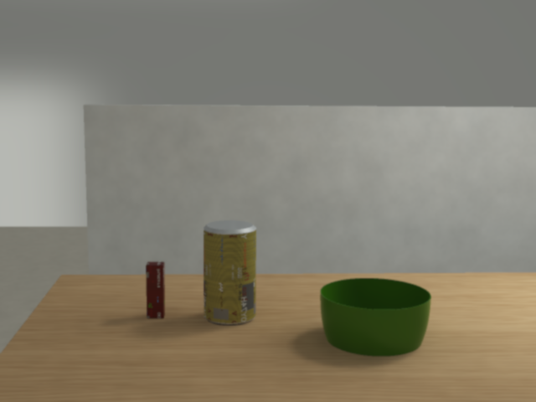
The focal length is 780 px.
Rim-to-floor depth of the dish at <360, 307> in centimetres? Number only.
5.1
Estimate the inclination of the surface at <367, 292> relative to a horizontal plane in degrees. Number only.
86
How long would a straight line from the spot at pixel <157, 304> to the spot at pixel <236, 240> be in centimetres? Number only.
13.8
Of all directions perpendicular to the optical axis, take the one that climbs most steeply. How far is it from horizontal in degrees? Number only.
80
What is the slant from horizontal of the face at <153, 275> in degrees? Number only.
90
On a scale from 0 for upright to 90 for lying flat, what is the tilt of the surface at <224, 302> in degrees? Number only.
0
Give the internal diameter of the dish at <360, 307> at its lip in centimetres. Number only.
12.7
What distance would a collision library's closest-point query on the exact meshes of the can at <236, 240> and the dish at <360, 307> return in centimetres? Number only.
9.1
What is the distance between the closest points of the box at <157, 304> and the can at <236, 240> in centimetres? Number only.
5.1
